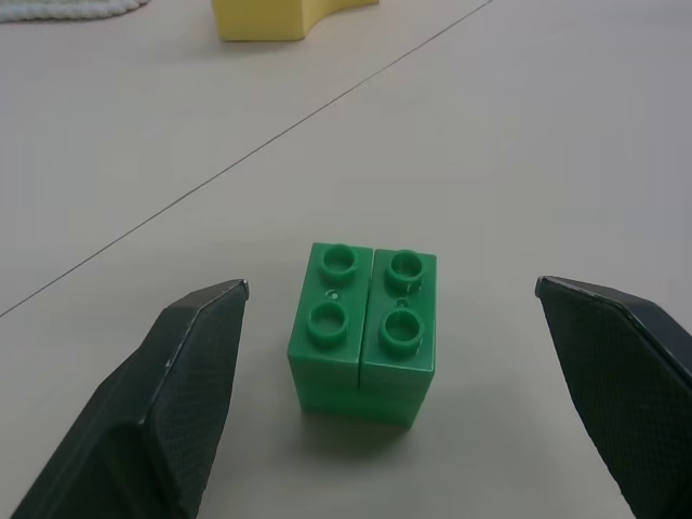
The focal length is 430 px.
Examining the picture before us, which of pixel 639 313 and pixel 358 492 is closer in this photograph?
pixel 639 313

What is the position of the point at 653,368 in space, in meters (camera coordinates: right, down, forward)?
(0.046, 0.016, 0.063)

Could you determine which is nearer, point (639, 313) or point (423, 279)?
point (639, 313)

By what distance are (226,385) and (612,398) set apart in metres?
0.07

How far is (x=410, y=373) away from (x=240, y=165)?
0.13 meters

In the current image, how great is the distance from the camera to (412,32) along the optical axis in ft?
0.82

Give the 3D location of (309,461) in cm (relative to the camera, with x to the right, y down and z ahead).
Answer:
(-0.9, 4.9, 10.3)

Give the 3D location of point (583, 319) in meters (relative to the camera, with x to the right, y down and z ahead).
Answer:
(0.045, 0.011, 0.080)

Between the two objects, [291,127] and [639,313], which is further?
[291,127]

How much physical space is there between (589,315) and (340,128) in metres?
0.14

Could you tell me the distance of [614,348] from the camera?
7.1 cm

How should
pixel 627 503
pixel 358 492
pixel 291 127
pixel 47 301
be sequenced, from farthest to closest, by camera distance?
pixel 291 127 → pixel 47 301 → pixel 358 492 → pixel 627 503

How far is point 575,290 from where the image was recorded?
0.279 feet

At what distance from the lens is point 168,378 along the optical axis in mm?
60

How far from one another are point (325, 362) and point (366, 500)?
3.6 centimetres

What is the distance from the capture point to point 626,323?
0.225 ft

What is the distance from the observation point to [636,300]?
0.245 feet

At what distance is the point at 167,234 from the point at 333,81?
0.12m

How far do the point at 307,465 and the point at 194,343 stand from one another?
0.05m

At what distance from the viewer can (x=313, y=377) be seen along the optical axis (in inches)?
3.80

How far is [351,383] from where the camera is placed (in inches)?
3.77

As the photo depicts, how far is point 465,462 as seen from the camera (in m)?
0.10

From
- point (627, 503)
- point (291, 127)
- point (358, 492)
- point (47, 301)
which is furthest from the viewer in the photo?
point (291, 127)
